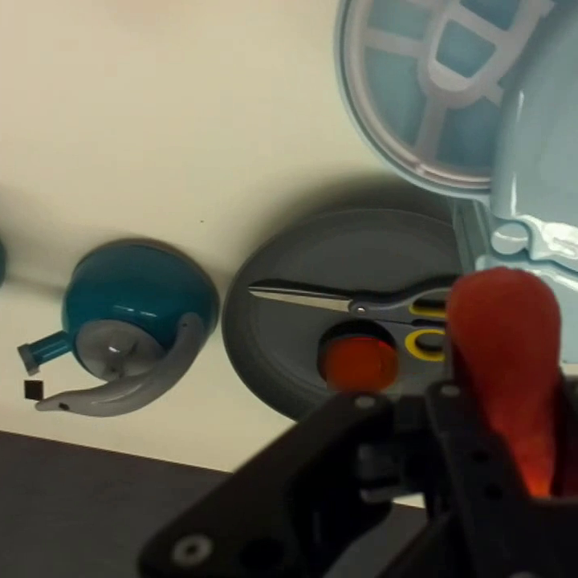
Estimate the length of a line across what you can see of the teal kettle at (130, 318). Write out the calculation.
Physical span: about 14.8 cm
Edge pixels: (68, 411), (177, 250)
Span in pixels = sqrt((177 - 68)^2 + (411 - 250)^2) = 194 px
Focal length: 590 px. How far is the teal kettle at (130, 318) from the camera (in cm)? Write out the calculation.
Distance = focal length * physical span / span in pixels = 590 * 14.8 / 194 = 45.0 cm
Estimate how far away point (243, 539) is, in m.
0.085
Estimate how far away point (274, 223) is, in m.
0.478
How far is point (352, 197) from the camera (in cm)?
46.2
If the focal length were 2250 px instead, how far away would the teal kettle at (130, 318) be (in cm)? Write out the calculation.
Distance = focal length * physical span / span in pixels = 2250 * 14.8 / 194 = 171.6 cm
